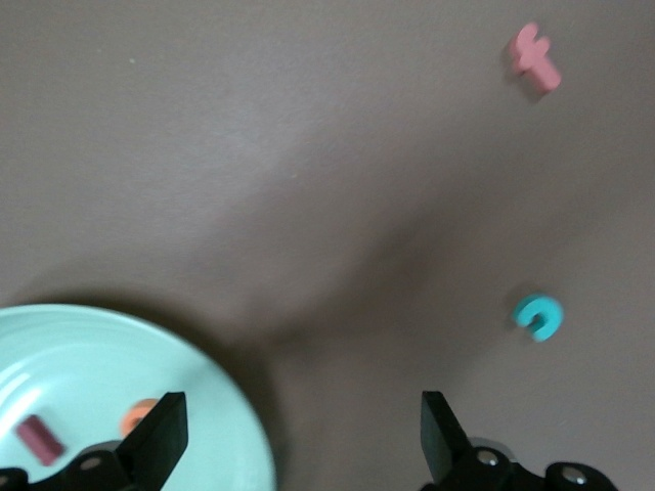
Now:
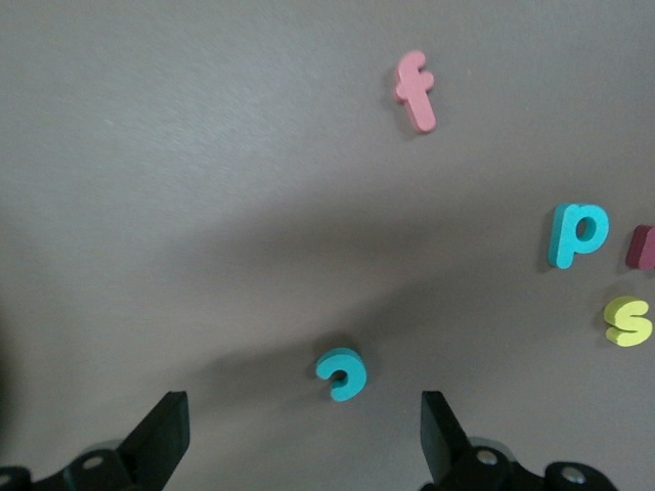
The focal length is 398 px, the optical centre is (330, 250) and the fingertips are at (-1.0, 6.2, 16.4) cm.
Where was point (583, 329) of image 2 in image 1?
out of view
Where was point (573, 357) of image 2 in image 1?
out of view
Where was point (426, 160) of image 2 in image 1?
[556, 113]
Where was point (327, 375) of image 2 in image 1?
[528, 317]
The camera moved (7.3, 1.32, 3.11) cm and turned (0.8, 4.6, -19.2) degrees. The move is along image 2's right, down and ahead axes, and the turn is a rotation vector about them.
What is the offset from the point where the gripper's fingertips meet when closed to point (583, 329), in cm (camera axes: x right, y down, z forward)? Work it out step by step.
Same point in image 1: out of view, so can't triangulate
Estimated depth ≈ 20.6 cm
Right of the camera ≈ 13.3 cm
Down from the camera ≈ 4.2 cm
Offset = (right, down, depth) - fingertips = (13.3, 4.2, 20.6) - (-1.0, 6.2, 16.4) = (14.3, -2.0, 4.2) cm
If I closed now, would that point be between the fingertips? no
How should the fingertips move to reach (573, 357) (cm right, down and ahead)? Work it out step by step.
Same point in image 1: out of view, so can't triangulate
Estimated depth ≈ 20.8 cm
Right of the camera ≈ 12.9 cm
Down from the camera ≈ 5.7 cm
Offset = (right, down, depth) - fingertips = (12.9, 5.7, 20.8) - (-1.0, 6.2, 16.4) = (13.9, -0.5, 4.4) cm
If I closed now, would that point be between the fingertips? no
